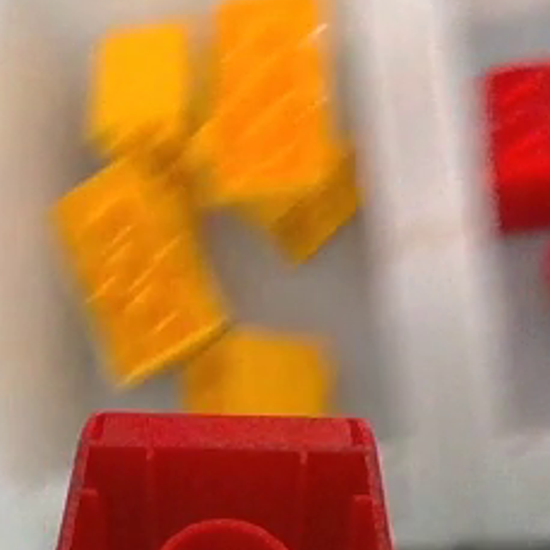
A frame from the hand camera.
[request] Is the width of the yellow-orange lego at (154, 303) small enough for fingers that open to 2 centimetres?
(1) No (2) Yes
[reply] 1
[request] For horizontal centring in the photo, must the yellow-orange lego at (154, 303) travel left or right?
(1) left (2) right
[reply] 2
